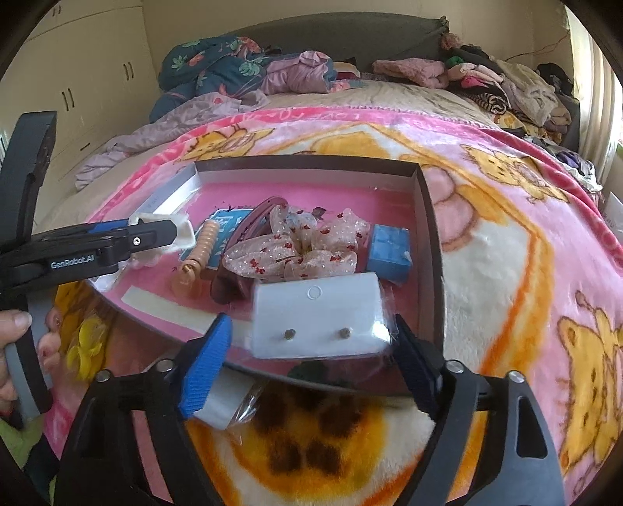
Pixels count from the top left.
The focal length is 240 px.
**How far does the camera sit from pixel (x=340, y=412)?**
11.3 cm.

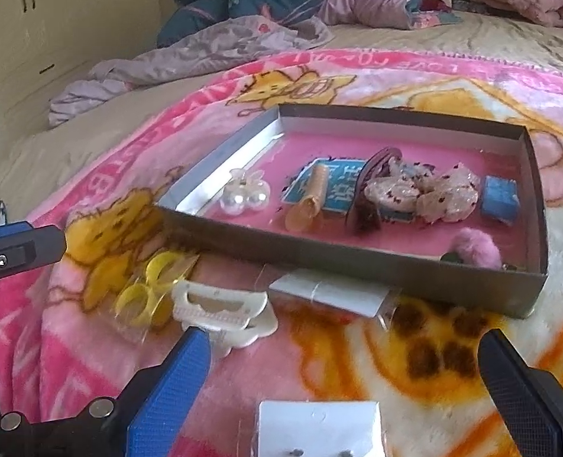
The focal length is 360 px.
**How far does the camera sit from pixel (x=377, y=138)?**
40.1 cm.

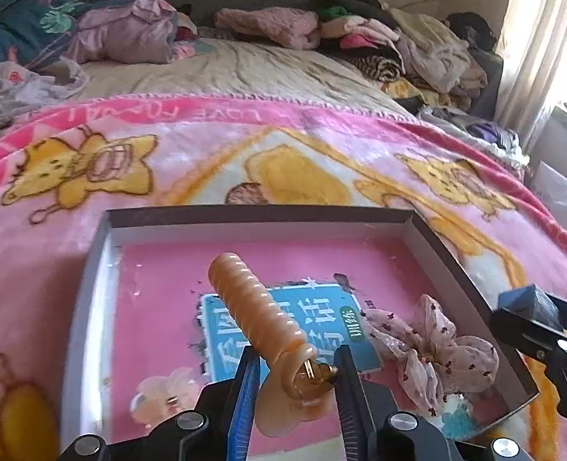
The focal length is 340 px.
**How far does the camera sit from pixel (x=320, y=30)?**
152.1 cm.

